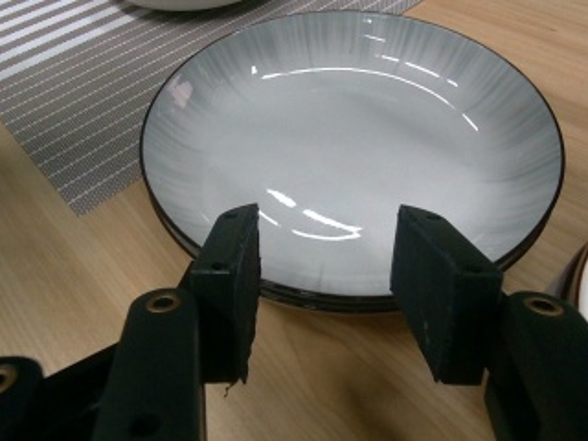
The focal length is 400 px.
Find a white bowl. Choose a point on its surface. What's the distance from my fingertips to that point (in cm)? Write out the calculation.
Where the fingertips would meet: at (319, 243), depth ≈ 11.2 cm
White bowl: at (340, 114), depth ≈ 21.8 cm
Ahead = object depth − fingertip depth = 21.8 − 11.2 = 10.6 cm
Right of the fingertips ≈ 2.0 cm
Down from the fingertips ≈ -6.4 cm
Distance = √(ahead² + right² + down²) = √(10.6² + 2.0² + (-6.4)²) = 12.5 cm
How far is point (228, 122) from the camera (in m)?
0.211
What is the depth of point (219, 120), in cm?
21.0
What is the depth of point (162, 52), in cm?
28.3
